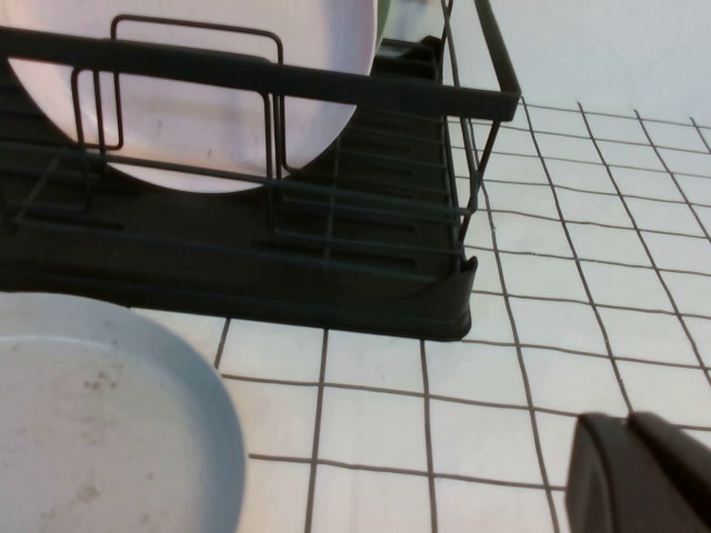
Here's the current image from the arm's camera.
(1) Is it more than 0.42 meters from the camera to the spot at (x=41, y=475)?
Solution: No
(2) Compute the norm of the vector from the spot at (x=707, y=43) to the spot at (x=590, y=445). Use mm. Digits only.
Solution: 492
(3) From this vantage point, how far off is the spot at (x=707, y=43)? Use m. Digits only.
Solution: 0.495
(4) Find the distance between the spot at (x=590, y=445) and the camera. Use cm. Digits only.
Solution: 10.5
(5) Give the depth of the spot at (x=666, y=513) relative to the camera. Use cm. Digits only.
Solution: 8.2
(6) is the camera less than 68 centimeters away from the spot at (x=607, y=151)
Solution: Yes
